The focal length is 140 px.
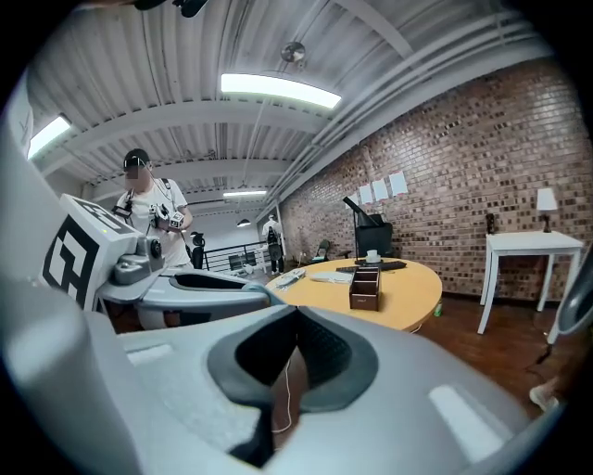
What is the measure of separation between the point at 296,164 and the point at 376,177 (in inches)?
70.84

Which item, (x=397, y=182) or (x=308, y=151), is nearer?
(x=397, y=182)

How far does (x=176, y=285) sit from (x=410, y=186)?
219.7 centimetres

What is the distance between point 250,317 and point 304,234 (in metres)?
4.00

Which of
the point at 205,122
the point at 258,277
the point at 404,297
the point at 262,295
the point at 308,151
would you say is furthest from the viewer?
the point at 258,277

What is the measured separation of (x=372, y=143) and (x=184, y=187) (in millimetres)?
4952

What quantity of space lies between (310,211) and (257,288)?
356.1 centimetres

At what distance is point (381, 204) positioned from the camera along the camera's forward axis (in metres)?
1.92

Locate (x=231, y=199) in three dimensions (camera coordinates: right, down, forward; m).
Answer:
(-2.531, -1.349, 4.883)

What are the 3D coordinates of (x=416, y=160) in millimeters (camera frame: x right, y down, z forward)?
(1484, -953, 1318)

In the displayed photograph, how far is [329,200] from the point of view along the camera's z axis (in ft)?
9.65

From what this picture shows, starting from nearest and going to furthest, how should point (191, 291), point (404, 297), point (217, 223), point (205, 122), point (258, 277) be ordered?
1. point (191, 291)
2. point (404, 297)
3. point (205, 122)
4. point (258, 277)
5. point (217, 223)

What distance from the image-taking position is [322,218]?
3.24 metres

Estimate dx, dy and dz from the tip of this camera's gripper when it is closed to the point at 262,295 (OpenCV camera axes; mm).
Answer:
(-26, 2, 15)

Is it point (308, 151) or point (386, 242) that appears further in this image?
point (308, 151)

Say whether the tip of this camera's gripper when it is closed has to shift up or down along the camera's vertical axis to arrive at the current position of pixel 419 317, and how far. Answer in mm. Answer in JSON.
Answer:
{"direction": "down", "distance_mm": 193}

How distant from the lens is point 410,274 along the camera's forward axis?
0.62 meters

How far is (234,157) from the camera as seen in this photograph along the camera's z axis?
283.9 centimetres

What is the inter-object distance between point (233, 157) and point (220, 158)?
32.1cm

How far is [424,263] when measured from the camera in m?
1.44

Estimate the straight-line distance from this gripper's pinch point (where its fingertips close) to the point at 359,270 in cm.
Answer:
54.1

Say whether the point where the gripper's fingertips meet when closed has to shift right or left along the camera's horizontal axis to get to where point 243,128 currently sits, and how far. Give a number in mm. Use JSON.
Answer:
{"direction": "left", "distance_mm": 965}

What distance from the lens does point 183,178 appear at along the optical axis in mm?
2424

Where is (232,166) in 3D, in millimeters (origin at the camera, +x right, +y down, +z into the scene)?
(-1535, -1604, 2870)

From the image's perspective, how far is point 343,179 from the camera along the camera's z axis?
2491 mm

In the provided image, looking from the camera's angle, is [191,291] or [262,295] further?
[262,295]

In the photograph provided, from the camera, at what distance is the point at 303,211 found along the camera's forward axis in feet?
12.89
